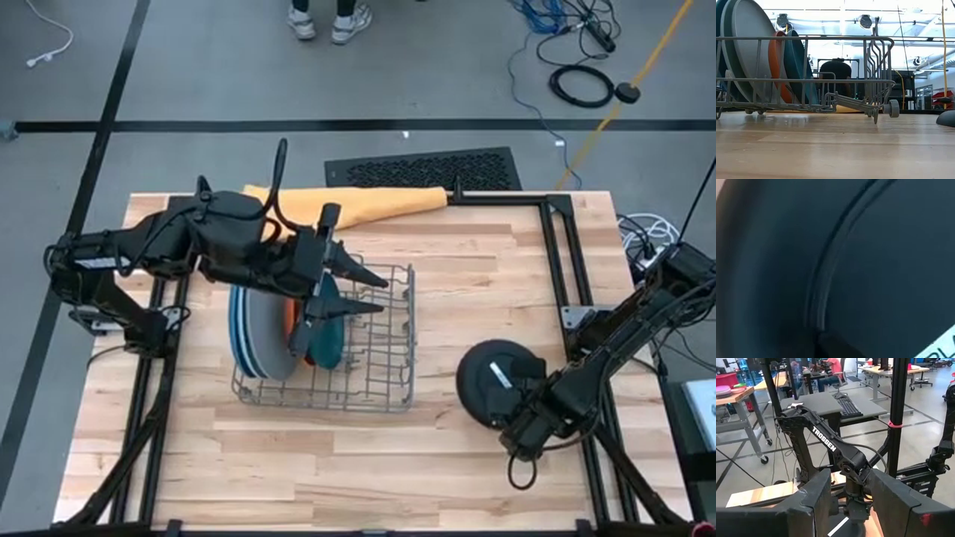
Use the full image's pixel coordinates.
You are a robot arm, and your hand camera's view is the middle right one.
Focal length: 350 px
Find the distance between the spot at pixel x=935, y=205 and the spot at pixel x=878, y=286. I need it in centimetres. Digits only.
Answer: 3.3
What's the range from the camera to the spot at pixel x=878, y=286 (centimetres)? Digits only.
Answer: 12.0
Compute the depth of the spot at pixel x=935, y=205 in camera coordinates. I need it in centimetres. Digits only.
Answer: 12.2
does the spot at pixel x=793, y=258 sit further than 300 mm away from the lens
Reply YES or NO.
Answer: NO.
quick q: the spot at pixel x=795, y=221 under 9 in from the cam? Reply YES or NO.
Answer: YES.
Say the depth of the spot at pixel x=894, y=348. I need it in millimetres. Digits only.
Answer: 124
